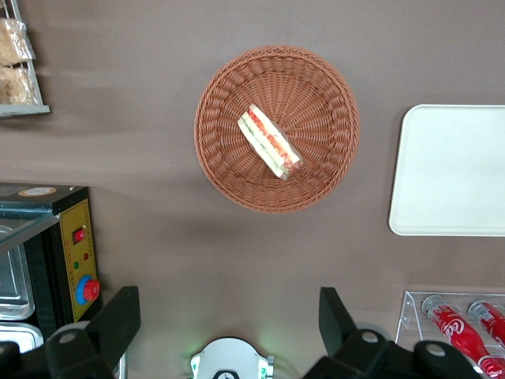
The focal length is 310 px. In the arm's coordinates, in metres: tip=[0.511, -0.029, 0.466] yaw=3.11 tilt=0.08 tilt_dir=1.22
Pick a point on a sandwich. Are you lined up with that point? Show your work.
Sandwich: at (271, 143)
Going straight down, the gripper lands at: (253, 163)
Offset right in the image ≈ 0.031 m
Offset up in the image ≈ 0.048 m
Image right, in the arm's axes = (cos(yaw), sin(yaw)) = (cos(3.11), sin(3.11)) = (-1.000, 0.032)
Image up, in the arm's axes = (-sin(yaw), cos(yaw)) = (-0.032, -1.000)
Move = offset right × image right + offset up × image up = 0.031 × (-1.000, 0.032) + 0.048 × (-0.032, -1.000) = (-0.033, -0.047) m
Goal = tip + move = (0.511, -0.029) + (-0.033, -0.047) = (0.478, -0.076) m
Distance to move = √((-0.033)² + (-0.047)²) = 0.057 m
Lined up (within 0.02 m)? 0.057 ≥ 0.02, so no
